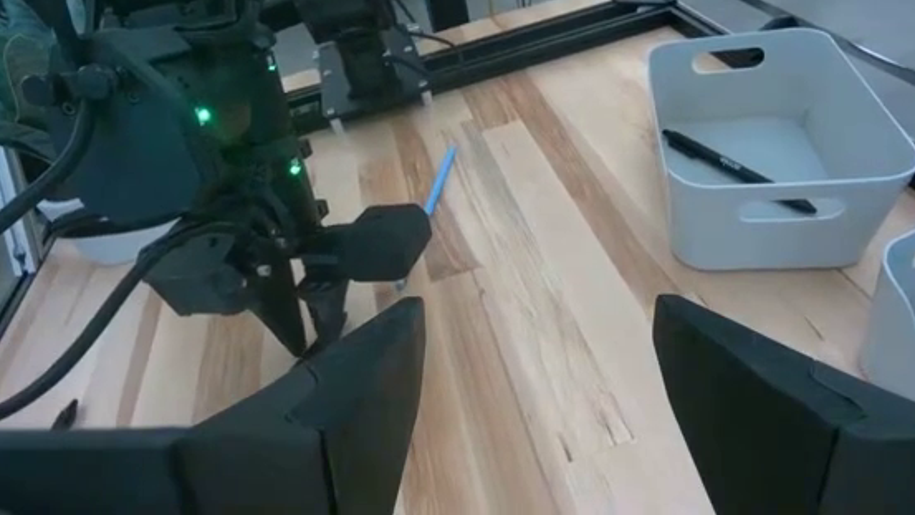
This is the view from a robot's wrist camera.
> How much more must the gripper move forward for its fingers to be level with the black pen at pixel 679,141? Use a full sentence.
Ignoring sideways offset, the black pen at pixel 679,141 is ahead of the fingertips along the approach axis by 359 mm.
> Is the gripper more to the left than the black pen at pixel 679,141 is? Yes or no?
yes
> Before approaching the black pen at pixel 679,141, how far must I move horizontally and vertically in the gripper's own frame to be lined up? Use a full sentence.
Move the gripper 153 mm to the right and 42 mm down.
